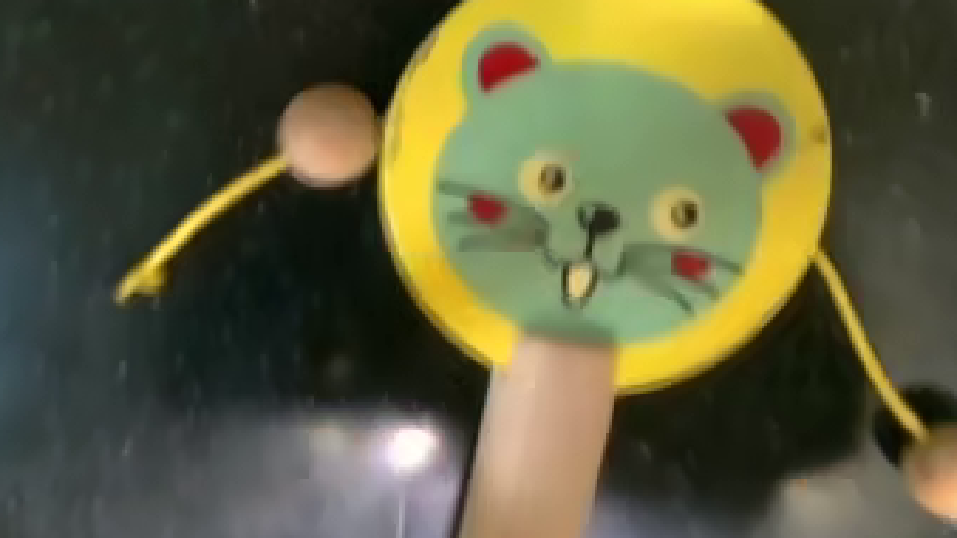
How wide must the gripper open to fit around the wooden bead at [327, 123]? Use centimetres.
1.2 centimetres, roughly.

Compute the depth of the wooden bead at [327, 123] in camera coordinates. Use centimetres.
It's 10.8 centimetres away.

